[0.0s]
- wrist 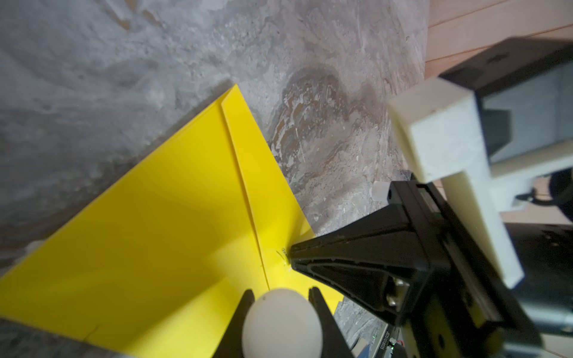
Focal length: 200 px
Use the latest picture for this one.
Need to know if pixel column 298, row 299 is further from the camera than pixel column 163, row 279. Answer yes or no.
No
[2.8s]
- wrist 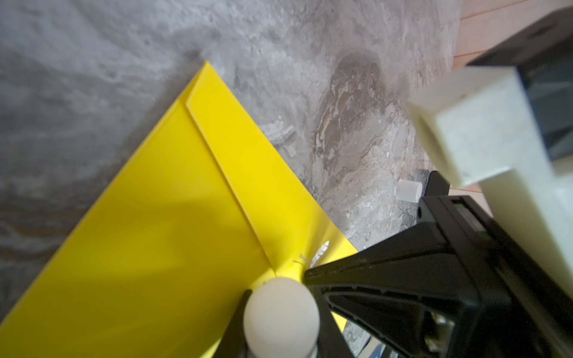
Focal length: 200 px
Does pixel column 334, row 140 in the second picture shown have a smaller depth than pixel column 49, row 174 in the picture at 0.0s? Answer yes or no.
No
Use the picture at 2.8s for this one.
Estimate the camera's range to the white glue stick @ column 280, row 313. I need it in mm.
Around 62 mm
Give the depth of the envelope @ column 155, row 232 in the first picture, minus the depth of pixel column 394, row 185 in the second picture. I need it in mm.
-170 mm
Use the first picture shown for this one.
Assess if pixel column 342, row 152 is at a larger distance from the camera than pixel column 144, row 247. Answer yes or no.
Yes
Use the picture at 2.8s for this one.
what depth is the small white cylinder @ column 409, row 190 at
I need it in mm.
Around 257 mm
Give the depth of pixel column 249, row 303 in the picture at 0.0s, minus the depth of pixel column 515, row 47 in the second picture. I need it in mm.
28 mm
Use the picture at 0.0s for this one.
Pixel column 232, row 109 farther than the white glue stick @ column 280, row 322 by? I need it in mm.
Around 49 mm
